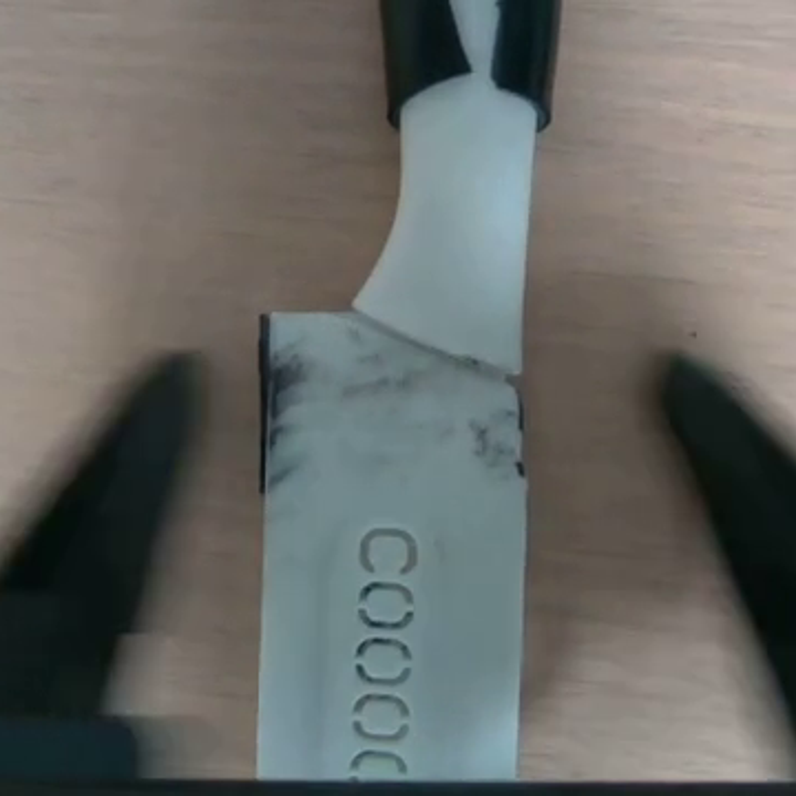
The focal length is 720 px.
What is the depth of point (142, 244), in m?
0.138
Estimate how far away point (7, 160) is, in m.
0.140
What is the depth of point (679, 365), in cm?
13.1
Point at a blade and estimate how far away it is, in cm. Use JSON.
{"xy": [390, 509], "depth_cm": 12.0}
